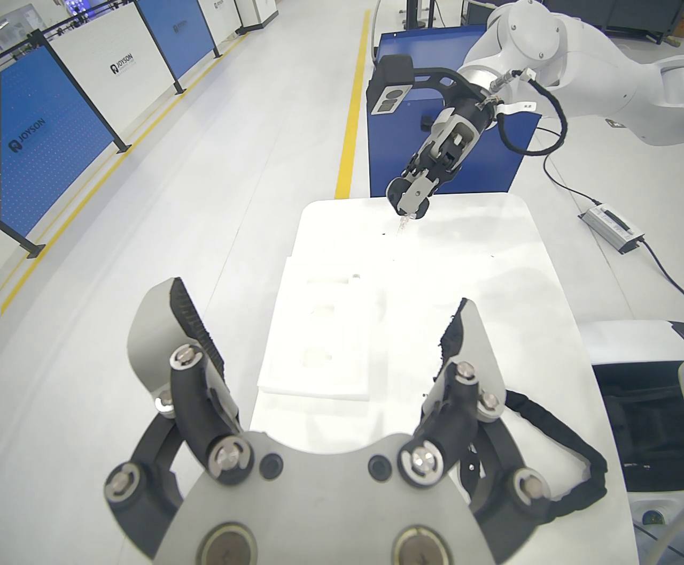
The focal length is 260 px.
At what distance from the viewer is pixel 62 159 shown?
2086 mm

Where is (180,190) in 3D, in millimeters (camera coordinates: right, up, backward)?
(-1186, 785, -2034)

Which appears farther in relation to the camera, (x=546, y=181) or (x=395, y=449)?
(x=546, y=181)

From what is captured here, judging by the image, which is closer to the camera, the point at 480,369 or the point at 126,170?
the point at 480,369

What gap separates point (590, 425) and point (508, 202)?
523mm

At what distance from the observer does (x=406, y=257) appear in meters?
0.607

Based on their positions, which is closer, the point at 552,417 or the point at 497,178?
the point at 552,417

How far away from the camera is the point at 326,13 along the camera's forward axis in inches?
181.04

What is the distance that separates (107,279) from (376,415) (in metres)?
1.948

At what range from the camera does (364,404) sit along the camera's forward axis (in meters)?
0.445

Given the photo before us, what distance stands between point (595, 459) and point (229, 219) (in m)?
1.899

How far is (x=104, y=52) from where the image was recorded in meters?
2.339

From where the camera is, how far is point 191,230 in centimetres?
173.8

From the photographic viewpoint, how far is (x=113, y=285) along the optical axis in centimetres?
157.4

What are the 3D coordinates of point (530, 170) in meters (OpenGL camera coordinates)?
(1.282, 0.732, -1.544)

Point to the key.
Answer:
(402, 224)

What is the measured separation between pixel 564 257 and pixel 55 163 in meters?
3.760

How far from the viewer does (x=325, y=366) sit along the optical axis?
0.462 m
